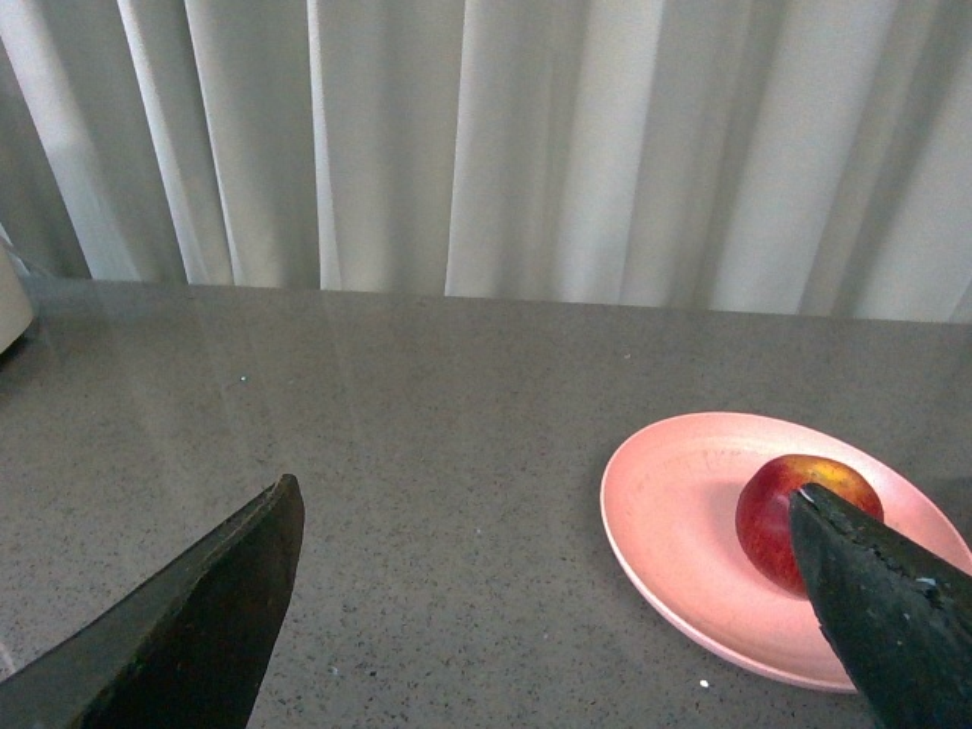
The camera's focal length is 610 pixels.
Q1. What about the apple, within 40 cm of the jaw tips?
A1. Yes

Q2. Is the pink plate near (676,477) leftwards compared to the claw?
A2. No

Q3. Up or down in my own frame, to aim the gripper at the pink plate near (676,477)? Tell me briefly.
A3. It's down.

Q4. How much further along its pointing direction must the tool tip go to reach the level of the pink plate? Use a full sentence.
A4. For the fingertips to be even with the pink plate, the arm must advance 28.0 cm.

